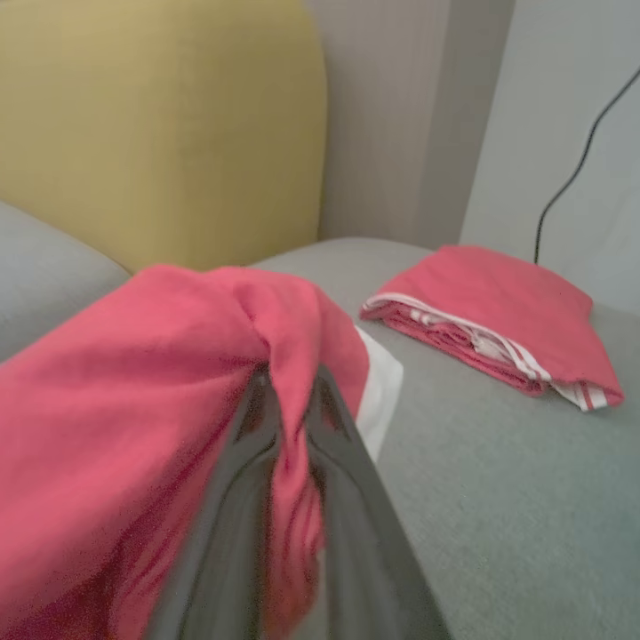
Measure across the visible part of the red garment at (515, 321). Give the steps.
Actual size ≈ 17.9 cm
Endpoints: (406, 271), (611, 366)
Size in pixels = √((611 - 406)² + (366 - 271)²) = 226 px
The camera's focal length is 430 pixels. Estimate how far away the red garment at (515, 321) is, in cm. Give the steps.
Distance = focal length × actual size / size in pixels = 430 × 17.9 / 226 = 34.1 cm
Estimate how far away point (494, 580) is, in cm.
19.8
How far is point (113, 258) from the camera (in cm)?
66.3
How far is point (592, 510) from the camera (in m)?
0.24
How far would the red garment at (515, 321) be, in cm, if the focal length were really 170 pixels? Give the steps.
Distance = focal length × actual size / size in pixels = 170 × 17.9 / 226 = 13.5 cm
